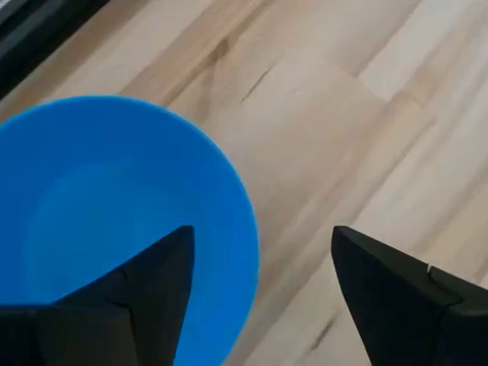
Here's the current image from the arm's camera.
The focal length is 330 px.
The light blue bowl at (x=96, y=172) is located 0.104m from the end effector's fingertips.
